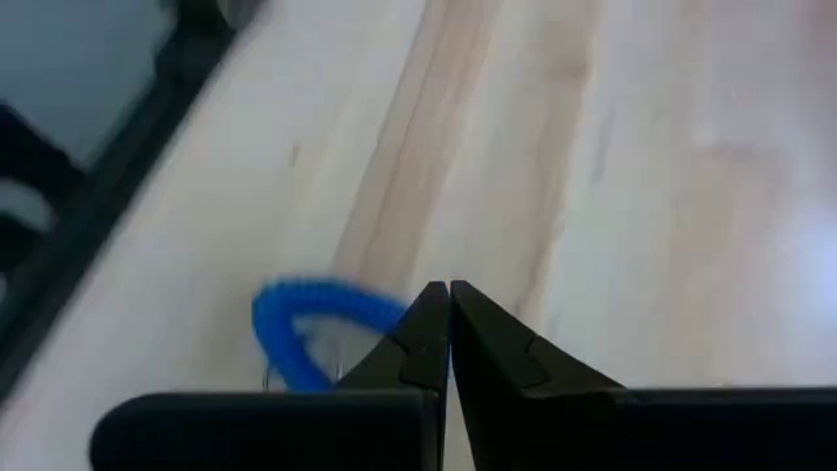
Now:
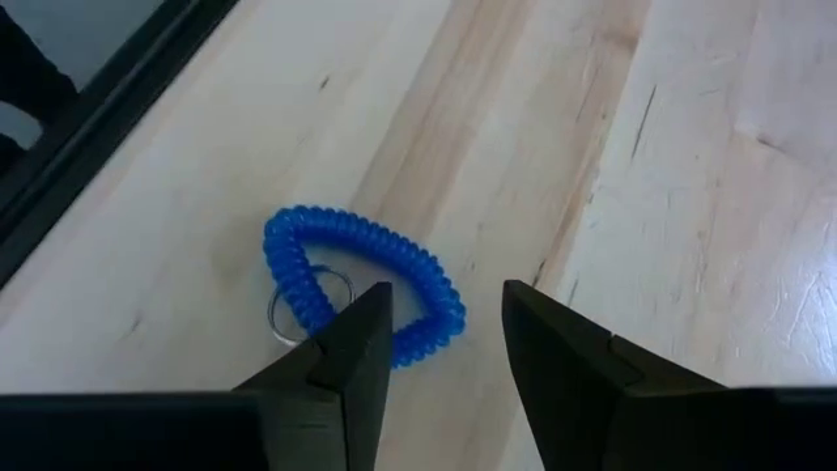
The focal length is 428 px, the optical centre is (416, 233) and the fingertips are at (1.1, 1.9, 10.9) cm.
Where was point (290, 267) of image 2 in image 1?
[279, 340]
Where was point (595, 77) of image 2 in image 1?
[551, 111]
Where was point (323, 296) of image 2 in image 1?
[311, 363]
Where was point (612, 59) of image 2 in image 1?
[565, 92]
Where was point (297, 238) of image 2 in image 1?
[283, 310]
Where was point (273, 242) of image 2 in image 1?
[261, 317]
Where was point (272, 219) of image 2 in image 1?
[258, 297]
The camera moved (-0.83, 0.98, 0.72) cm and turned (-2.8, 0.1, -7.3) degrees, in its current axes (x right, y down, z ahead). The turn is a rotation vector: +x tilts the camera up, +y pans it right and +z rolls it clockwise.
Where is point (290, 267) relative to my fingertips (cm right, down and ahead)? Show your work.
In image 1: (279, 340)
Lens distortion: small
Corrected for the turn = (279, 340) rotated by (2.8, -0.1, 7.3) degrees = (268, 300)
Parallax in y = 300 - 267 = 33 px
Pixels from centre = 300 - 233 = 67 px
Depth = (focal length · move down - pixels from centre · move ahead) / parallax = (428 · 0.98 - 67 · 0.72) / 33 = (419.44 - 48.24) / 33 = 371.2 / 33 = 11.2 cm
Right of the camera = (x - centre x) · depth / focal length = (290 - 416) · 11.2 / 428 = -3.3 cm
Down from the camera = (y - centre y) · depth / focal length = (267 - 233) · 11.2 / 428 = 0.9 cm
Offset = (right, down, depth) - fingertips = (-3.3, 0.9, 11.2) - (1.1, 1.9, 10.9) = (-4.4, -1.0, 0.3) cm
Between the fingers? maybe
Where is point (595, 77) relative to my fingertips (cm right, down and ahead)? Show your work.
In image 1: (551, 111)
Lens distortion: small
Corrected for the turn = (551, 111) rotated by (2.8, -0.1, 7.3) degrees = (568, 107)
Parallax in y = 107 - 77 = 30 px
Pixels from centre = 107 - 233 = -126 px
Depth = (focal length · move down - pixels from centre · move ahead) / parallax = (428 · 0.98 - (-126) · 0.72) / 30 = (419.44 - (-90.72)) / 30 = 510.16 / 30 = 17.0 cm
Right of the camera = (x - centre x) · depth / focal length = (595 - 416) · 17.0 / 428 = 7.1 cm
Down from the camera = (y - centre y) · depth / focal length = (77 - 233) · 17.0 / 428 = -6.2 cm
Offset = (right, down, depth) - fingertips = (7.1, -6.2, 17.0) - (1.1, 1.9, 10.9) = (6.0, -8.1, 6.1) cm
Between the fingers? no
